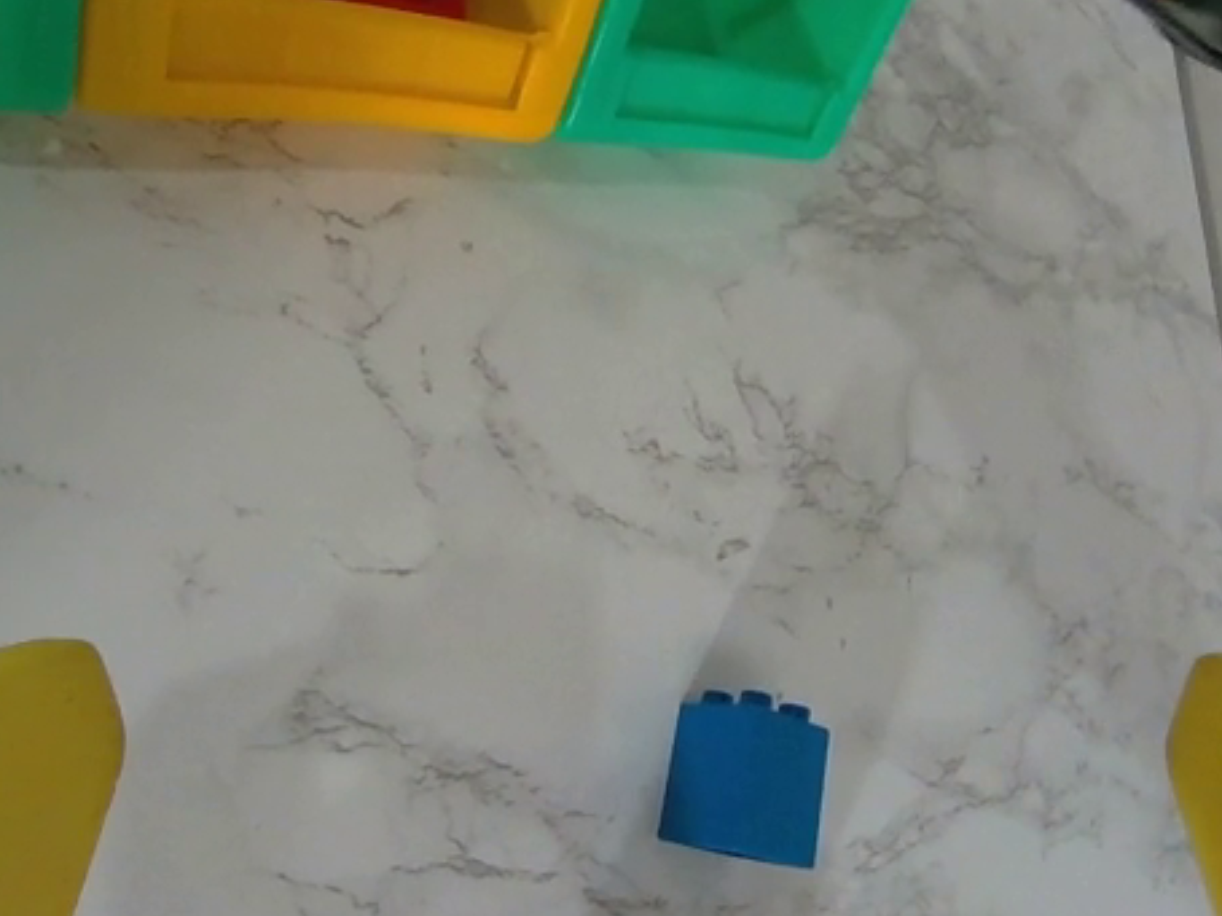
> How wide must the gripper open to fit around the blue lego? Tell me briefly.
About 4.3 cm across.
